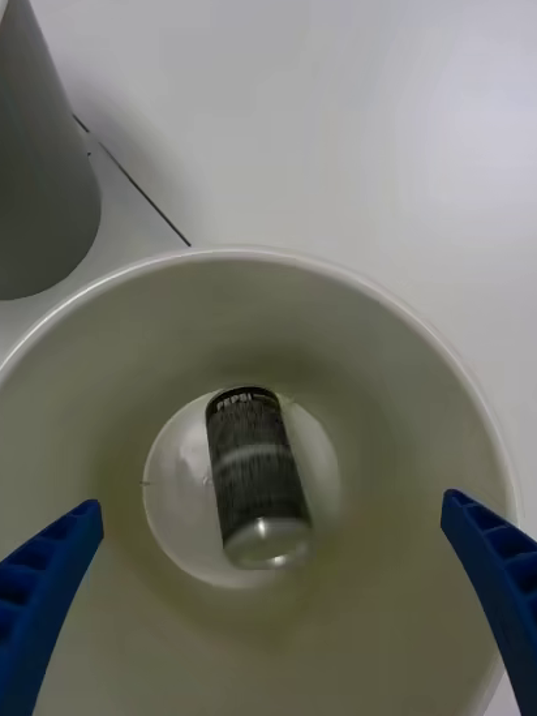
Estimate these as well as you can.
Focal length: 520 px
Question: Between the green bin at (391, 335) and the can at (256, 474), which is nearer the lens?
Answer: The green bin

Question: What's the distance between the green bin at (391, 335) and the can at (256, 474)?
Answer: 142 mm

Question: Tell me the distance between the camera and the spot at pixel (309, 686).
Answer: 236 mm

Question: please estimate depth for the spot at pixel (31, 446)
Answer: 223 mm

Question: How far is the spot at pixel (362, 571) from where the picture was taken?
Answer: 297 mm

